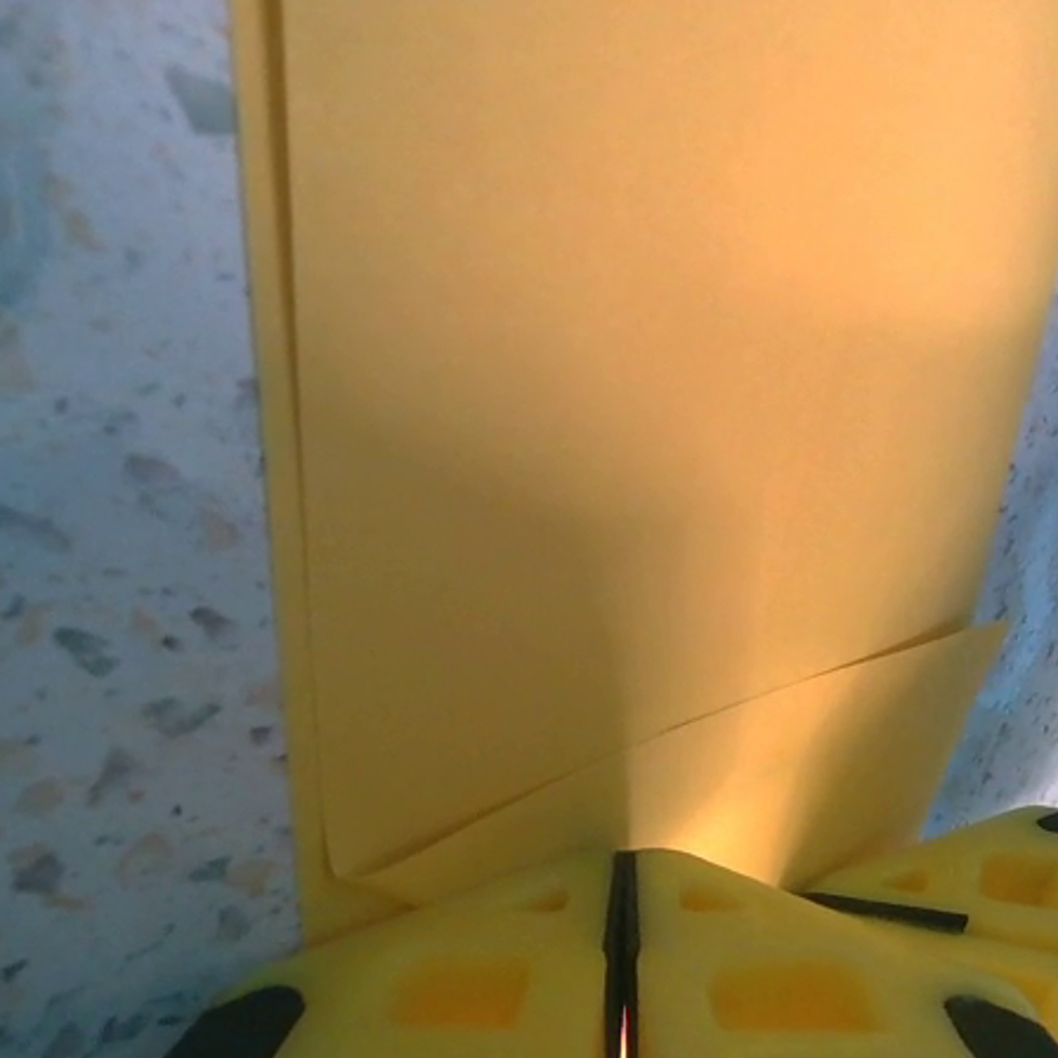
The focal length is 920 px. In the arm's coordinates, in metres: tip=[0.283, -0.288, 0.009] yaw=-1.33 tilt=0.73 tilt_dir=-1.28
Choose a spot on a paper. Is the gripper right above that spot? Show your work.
Paper: at (650, 289)
Spot straight below the gripper: (609, 883)
Offset right in the image: about 0.004 m
Offset up in the image: about 0.059 m
Image right, in the arm's axes = (cos(yaw), sin(yaw)) = (cos(-1.33), sin(-1.33)) = (0.238, -0.971)
Image up, in the arm's axes = (-sin(yaw), cos(yaw)) = (0.971, 0.238)
Move = offset right * image right + offset up * image up = 0.004 * (0.238, -0.971) + 0.059 * (0.971, 0.238) = (0.058, 0.010) m
Target = tip + move = (0.283, -0.288) + (0.058, 0.010) = (0.341, -0.278) m
Distance to move = sqrt(0.058^2 + 0.010^2) = 0.059 m
Lined up (within 0.02 m)? 0.059 >= 0.02, so no
